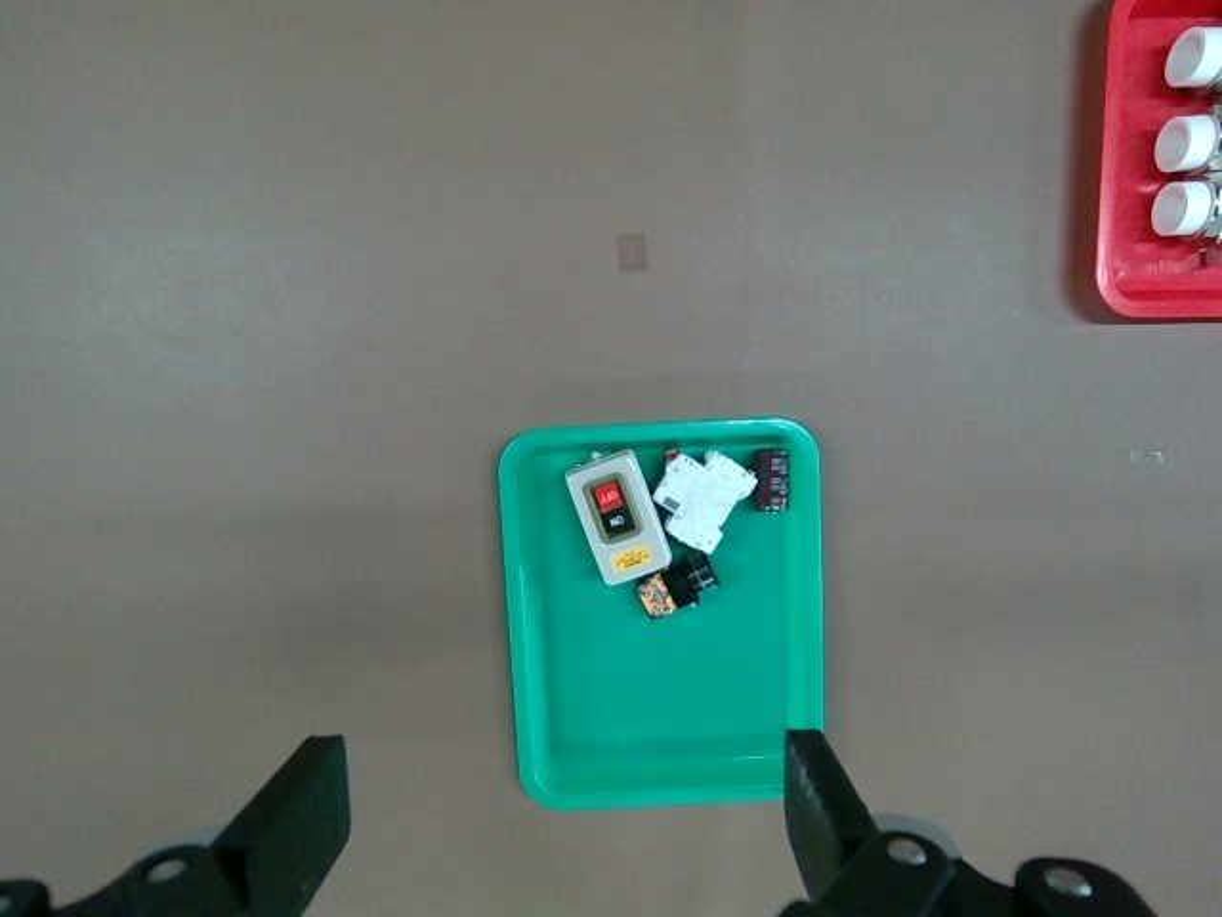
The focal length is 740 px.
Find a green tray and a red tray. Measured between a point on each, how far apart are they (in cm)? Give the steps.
Green tray: pixel (638, 711), depth ≈ 65.5 cm
Red tray: pixel (1152, 276), depth ≈ 61.0 cm
Gap across the image ≈ 56.8 cm
Depth gap = 65.5 − 61.0 = 4.5 cm
Distance = √(gap across the image² + depth gap²) = √(56.8² + 4.5²) = 57.0 cm
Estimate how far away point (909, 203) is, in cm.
60.5
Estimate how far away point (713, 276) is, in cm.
61.2
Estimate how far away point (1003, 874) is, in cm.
67.9
